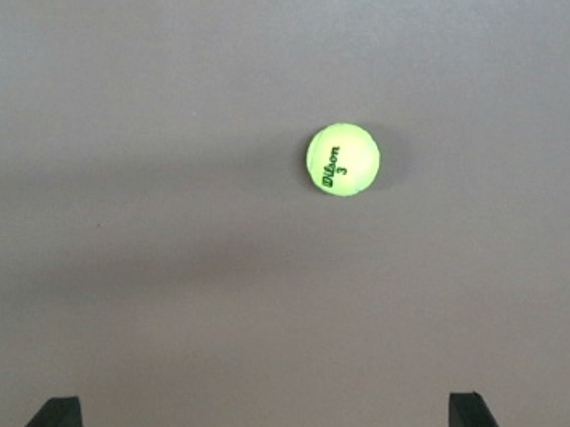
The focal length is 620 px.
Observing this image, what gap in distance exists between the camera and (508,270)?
64.2cm

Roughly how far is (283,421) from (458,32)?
1.478 feet

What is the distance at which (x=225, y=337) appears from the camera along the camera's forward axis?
674 mm

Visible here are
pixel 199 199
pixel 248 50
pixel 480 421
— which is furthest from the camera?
pixel 199 199

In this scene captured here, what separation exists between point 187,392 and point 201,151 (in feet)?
0.875

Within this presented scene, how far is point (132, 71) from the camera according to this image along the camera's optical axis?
1.994ft

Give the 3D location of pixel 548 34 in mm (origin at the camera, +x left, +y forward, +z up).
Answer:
(-255, 581, 173)

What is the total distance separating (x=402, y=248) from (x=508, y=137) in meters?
0.154

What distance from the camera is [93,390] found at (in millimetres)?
697

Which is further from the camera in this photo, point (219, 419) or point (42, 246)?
point (219, 419)

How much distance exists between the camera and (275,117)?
2.012ft

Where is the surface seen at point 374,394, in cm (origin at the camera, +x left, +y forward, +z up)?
(-9.9, 68.4, -19.6)

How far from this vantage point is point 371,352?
671 mm

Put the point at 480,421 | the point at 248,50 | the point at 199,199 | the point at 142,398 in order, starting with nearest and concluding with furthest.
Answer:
the point at 480,421 → the point at 248,50 → the point at 199,199 → the point at 142,398

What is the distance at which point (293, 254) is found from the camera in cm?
64.8

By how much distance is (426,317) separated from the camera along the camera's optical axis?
65.9cm

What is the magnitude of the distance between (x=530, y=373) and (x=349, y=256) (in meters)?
0.238

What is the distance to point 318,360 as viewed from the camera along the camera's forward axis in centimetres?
67.7

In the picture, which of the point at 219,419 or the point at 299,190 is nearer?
the point at 299,190

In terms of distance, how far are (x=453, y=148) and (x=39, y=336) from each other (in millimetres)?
479

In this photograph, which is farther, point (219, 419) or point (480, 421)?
point (219, 419)

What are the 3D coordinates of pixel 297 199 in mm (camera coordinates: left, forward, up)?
(-14, 633, 14)

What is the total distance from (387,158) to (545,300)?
0.228 m
